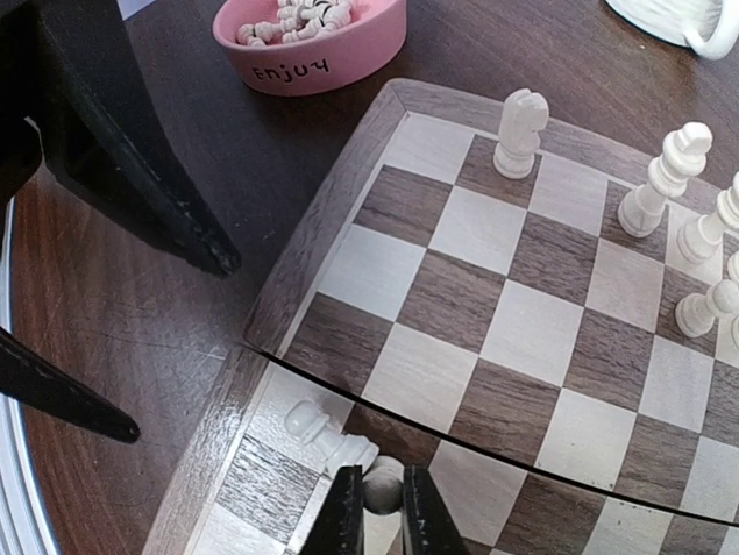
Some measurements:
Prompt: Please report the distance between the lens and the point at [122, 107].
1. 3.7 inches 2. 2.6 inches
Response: 2

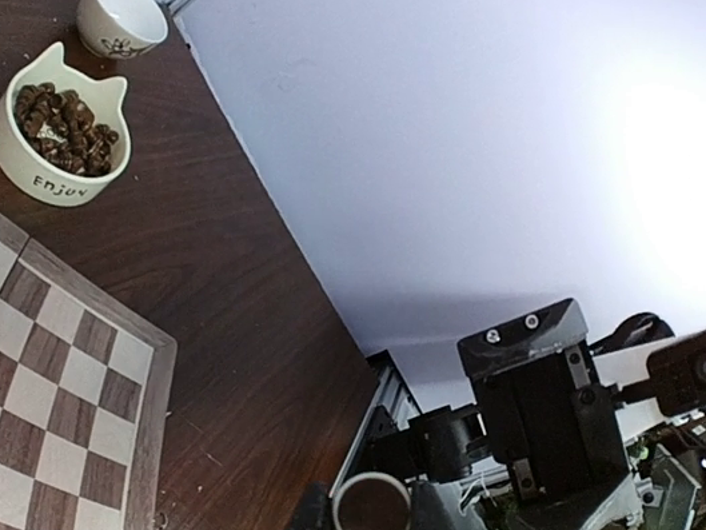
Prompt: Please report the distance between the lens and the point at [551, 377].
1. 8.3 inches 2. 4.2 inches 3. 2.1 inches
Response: 1

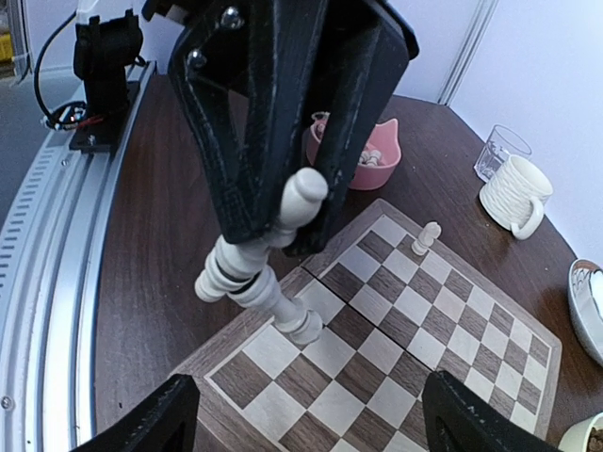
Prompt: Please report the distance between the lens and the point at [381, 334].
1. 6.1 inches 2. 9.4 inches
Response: 2

